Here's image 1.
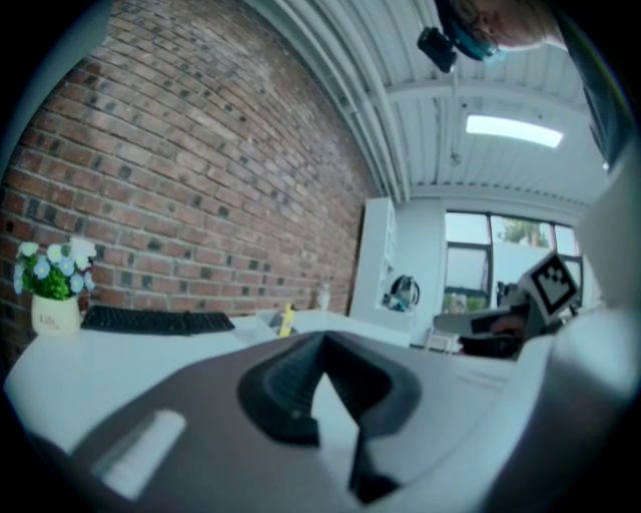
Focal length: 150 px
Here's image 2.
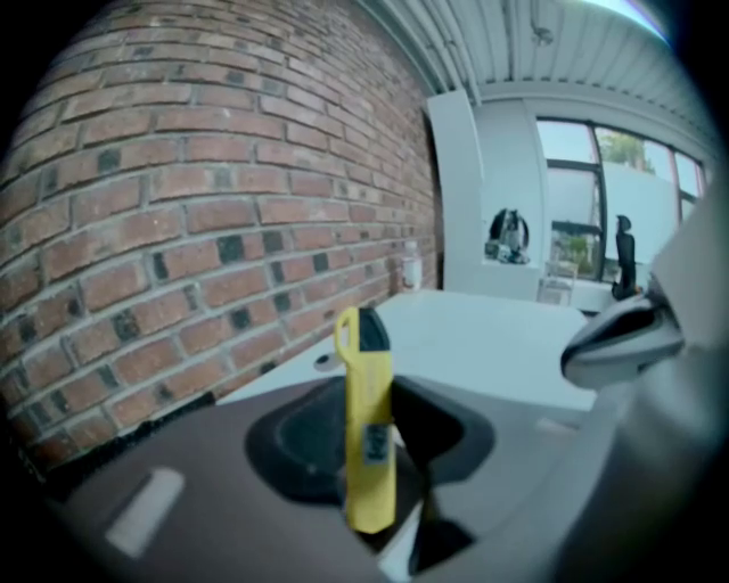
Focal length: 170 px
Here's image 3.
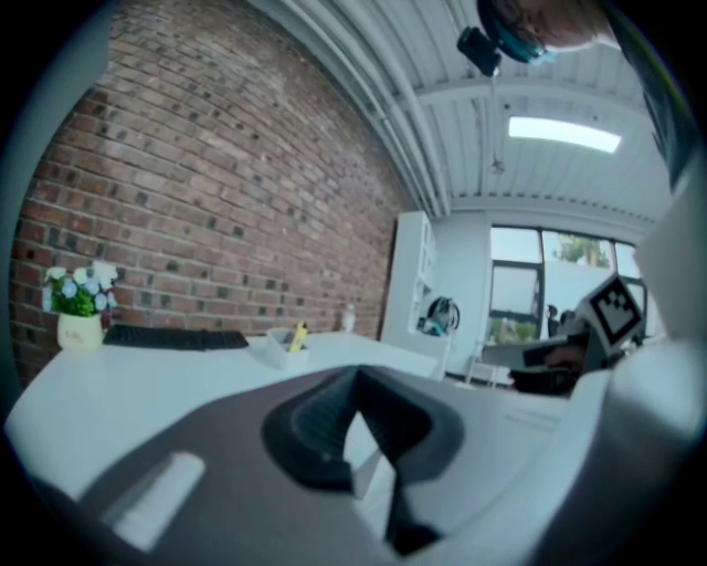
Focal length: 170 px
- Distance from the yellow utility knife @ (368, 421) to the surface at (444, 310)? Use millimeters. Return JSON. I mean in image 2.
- {"answer_mm": 422}
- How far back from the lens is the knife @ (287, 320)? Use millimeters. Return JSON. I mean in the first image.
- {"answer_mm": 440}
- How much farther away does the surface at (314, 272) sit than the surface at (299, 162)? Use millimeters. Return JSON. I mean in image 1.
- {"answer_mm": 222}
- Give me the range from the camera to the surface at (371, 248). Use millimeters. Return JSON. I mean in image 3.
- {"answer_mm": 1321}
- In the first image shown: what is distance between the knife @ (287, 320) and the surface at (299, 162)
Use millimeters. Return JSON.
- {"answer_mm": 811}
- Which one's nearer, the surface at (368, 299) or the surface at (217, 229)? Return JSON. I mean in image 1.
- {"answer": "surface at (217, 229)"}
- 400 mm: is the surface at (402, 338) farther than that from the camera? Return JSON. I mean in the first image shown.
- {"answer": true}
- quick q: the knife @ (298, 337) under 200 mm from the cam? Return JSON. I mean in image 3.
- {"answer": false}
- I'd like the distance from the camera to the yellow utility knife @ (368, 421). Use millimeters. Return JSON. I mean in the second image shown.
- {"answer_mm": 90}
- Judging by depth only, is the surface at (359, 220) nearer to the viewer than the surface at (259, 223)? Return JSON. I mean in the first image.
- {"answer": false}
